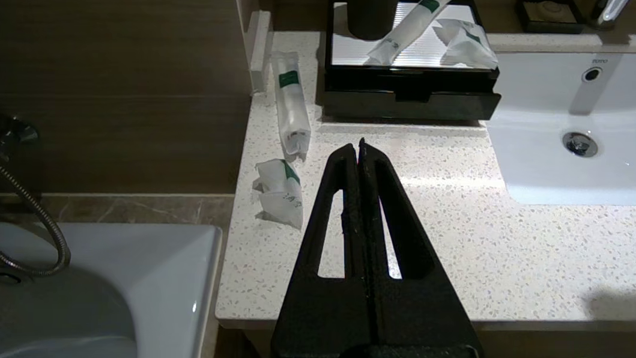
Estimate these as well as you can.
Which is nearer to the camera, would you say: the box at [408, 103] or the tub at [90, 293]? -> The box.
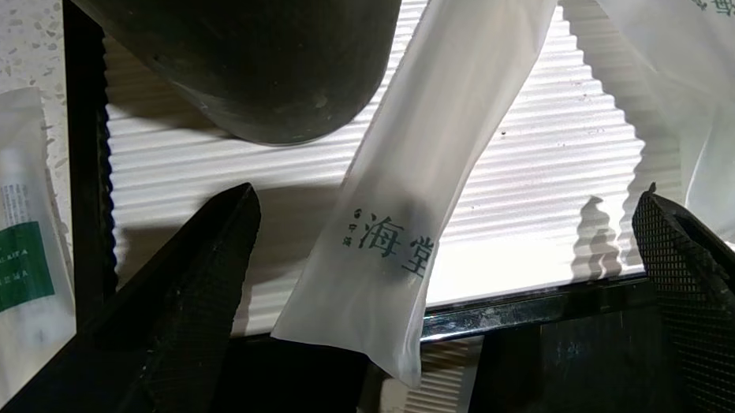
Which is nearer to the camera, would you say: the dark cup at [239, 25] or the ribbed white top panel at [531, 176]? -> The dark cup.
